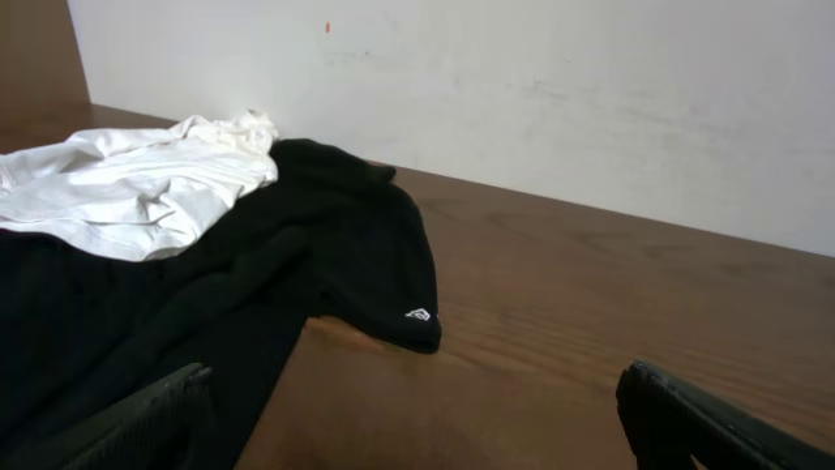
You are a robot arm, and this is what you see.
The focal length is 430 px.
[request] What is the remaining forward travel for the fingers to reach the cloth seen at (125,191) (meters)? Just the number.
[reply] 0.270
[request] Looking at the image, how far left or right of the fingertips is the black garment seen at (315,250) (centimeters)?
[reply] 9.3 to the left
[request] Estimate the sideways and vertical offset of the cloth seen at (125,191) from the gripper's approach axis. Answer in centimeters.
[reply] 25.4 to the left, then 5.2 down
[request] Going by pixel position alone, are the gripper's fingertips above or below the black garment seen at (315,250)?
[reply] Below
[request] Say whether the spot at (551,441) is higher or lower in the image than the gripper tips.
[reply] Lower
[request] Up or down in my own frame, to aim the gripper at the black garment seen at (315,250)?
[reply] down
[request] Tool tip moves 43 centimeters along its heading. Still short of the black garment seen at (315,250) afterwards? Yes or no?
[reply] No
